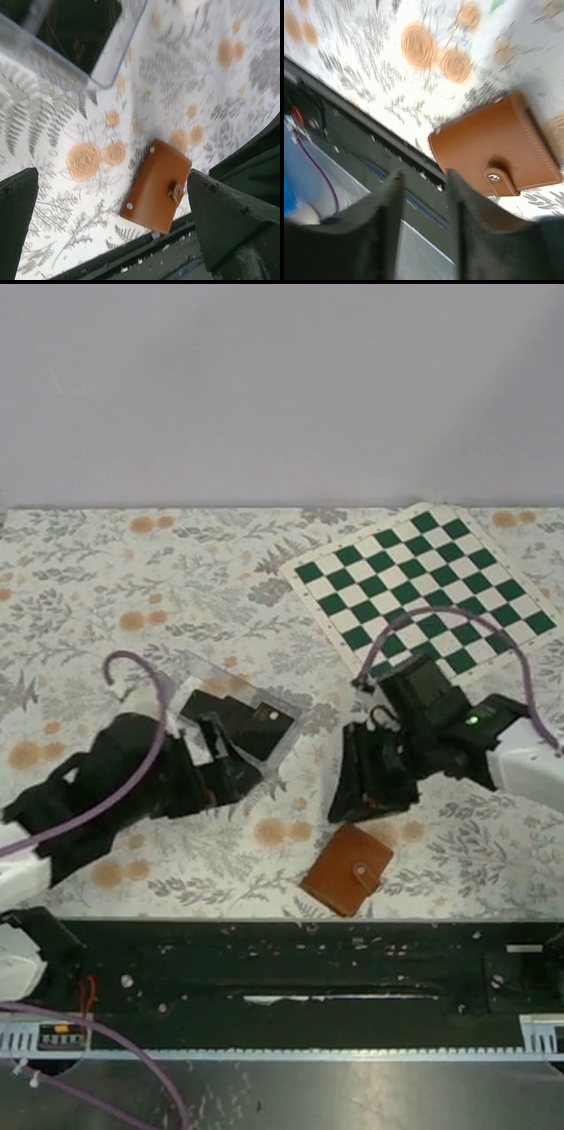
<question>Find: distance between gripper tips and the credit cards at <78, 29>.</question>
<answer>0.167 metres</answer>
